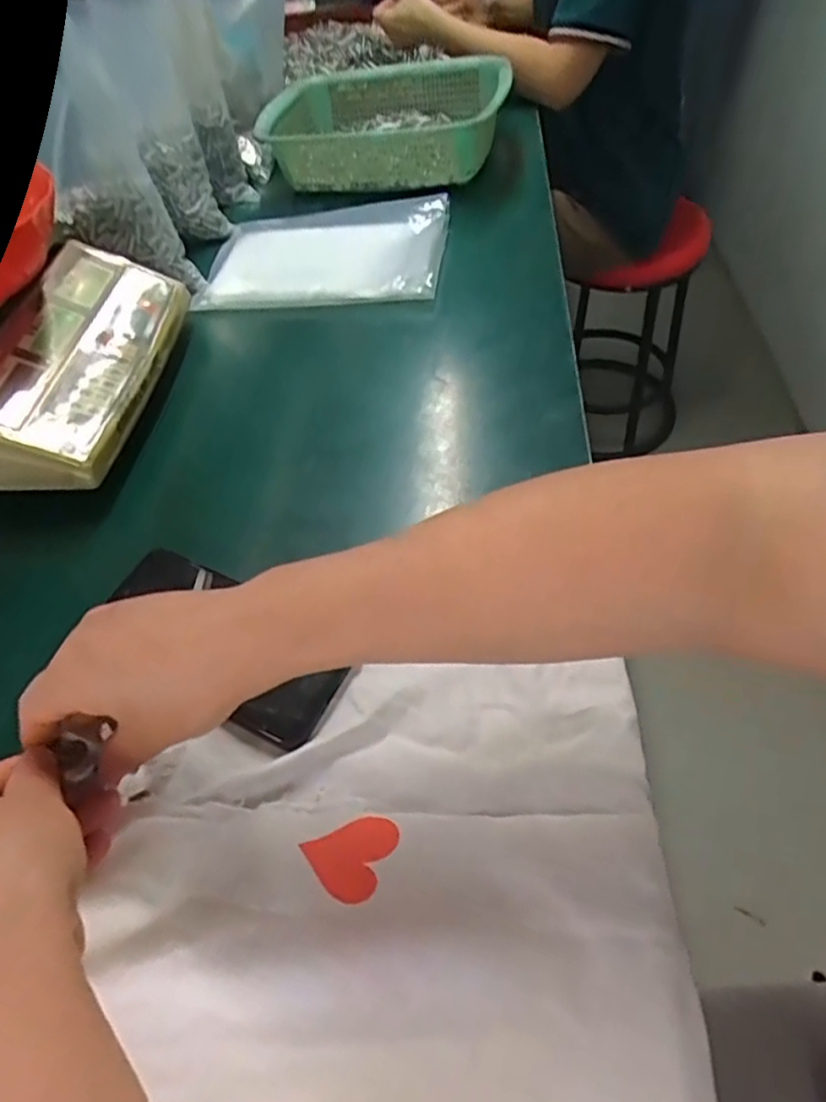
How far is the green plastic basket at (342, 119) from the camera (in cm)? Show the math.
Opposite edges: (253, 133), (506, 99)
True span ≈ 32.0 cm
Span in pixels = √((506 − 253)² + (133 − 99)²) = 255 px
Focal length ≈ 650 px
Distance = focal length × true span ÷ span in pixels = 650 × 32.0 ÷ 255 = 81.6 cm
